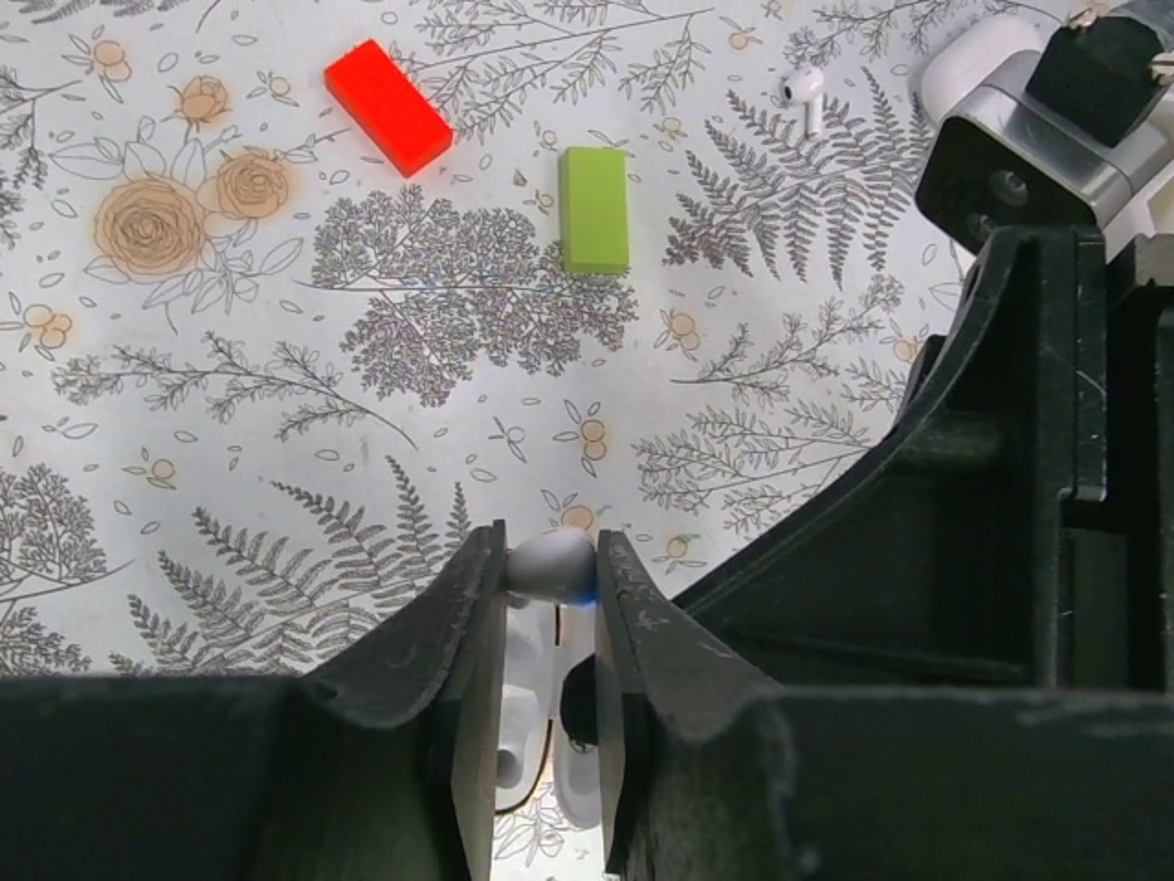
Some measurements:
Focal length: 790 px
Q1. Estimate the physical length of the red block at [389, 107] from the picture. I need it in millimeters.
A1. 52 mm

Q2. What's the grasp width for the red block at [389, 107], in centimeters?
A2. 2.6 cm

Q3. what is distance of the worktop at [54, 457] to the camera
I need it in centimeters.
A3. 28.1 cm

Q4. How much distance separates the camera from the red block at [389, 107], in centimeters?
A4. 31.1 cm

